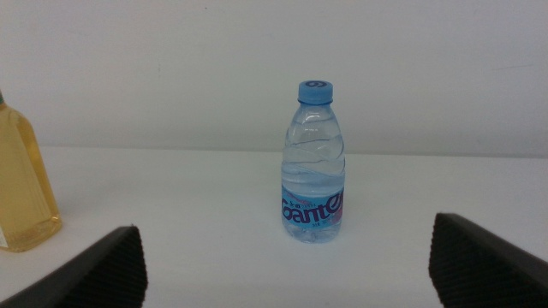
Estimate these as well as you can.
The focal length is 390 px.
fingers to the juice bottle at (20, 185) forward along the gripper's axis: 242mm
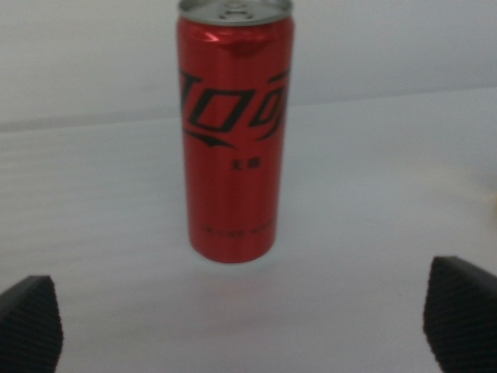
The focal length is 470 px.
fingers to the red can forward along the gripper's axis: 118mm
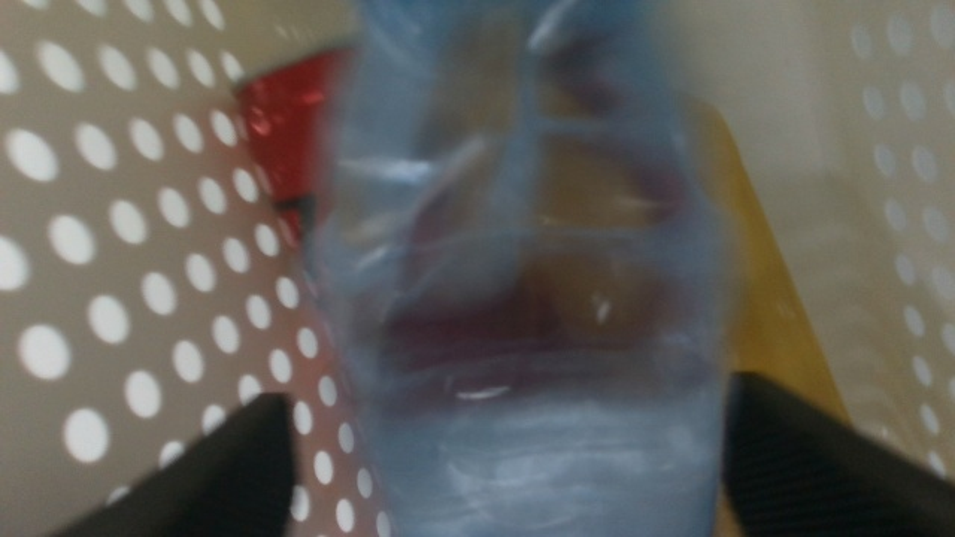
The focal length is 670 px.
fingers to the dustbin forward along the gripper's axis: 43mm
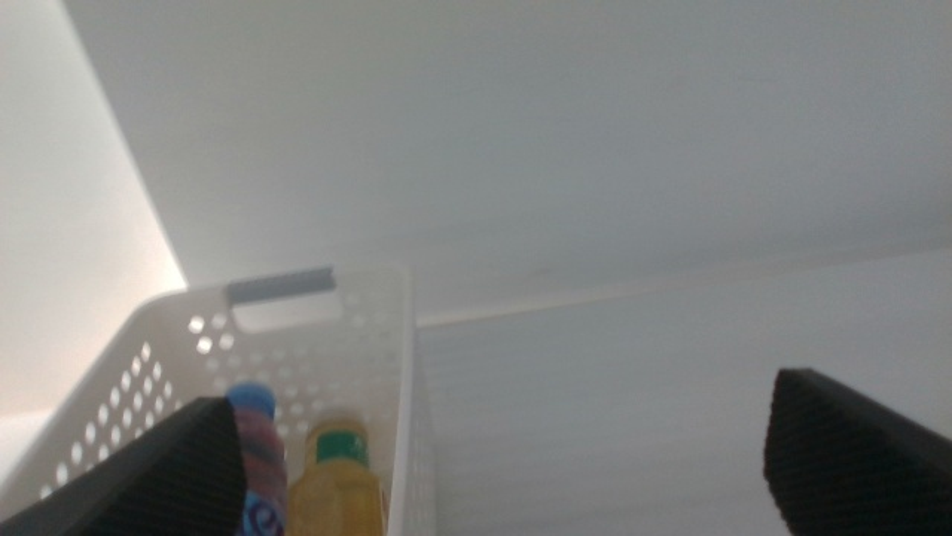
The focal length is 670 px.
fingers to the orange juice bottle at (339, 484) forward along the gripper's axis: 209mm
